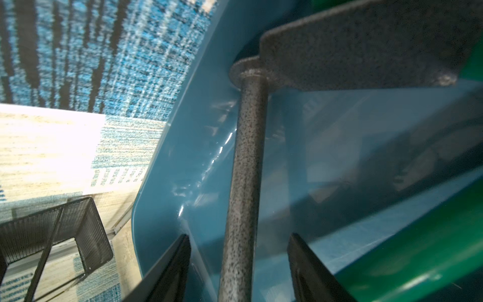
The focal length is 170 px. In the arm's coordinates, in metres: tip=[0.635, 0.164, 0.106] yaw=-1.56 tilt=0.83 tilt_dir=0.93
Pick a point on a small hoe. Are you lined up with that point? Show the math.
Small hoe: at (245, 170)
Where the gripper would land, going straight down: (257, 234)
Offset right in the picture: about -0.010 m
Offset up in the picture: about 0.037 m
Picture right, in the arm's axes = (cos(yaw), sin(yaw)) = (cos(-1.56), sin(-1.56)) = (0.011, -1.000)
Picture up, in the arm's axes = (-sin(yaw), cos(yaw)) = (1.000, 0.011)
Move = offset right * picture right + offset up * picture up = -0.010 * (0.011, -1.000) + 0.037 * (1.000, 0.011) = (0.037, 0.010) m
Target = tip + move = (0.635, 0.164) + (0.037, 0.010) = (0.672, 0.174) m
Length of the move = sqrt(0.037^2 + 0.010^2) = 0.038 m
Lined up (within 0.02 m)? 0.038 >= 0.02, so no
